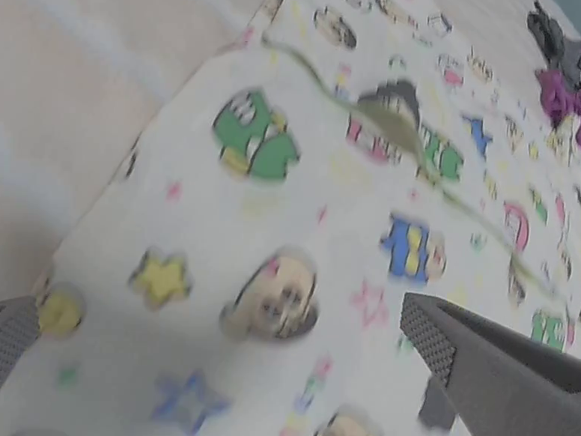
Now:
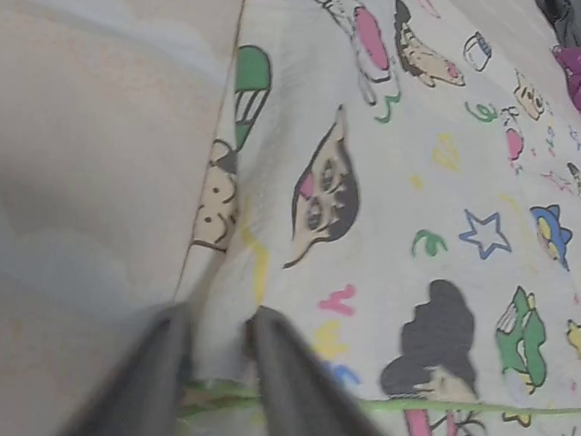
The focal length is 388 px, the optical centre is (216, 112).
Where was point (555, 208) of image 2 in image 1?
[479, 122]
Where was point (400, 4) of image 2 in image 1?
out of view
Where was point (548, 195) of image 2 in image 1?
[475, 114]
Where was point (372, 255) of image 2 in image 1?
[332, 47]
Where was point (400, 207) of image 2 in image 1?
[352, 43]
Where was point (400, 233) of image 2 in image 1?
[349, 50]
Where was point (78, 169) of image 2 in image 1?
out of view
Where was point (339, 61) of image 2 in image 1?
out of view
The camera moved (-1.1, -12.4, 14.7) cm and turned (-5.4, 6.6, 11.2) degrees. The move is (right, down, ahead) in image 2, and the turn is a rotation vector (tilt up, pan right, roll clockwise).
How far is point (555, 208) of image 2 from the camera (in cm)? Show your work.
Same point in image 1: (479, 122)
Lens distortion: too large to triangulate
Depth by eye ≈ 18.6 cm
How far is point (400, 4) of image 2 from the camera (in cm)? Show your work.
Same point in image 1: out of view, so can't triangulate
Depth by eye ≈ 19.9 cm
